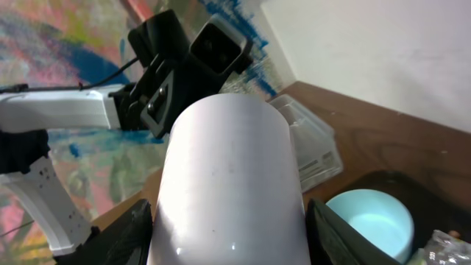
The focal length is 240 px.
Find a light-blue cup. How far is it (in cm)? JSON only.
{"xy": [372, 210], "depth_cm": 36.3}
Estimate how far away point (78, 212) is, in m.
0.478
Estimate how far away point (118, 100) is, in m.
0.324
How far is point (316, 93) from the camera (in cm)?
83.8
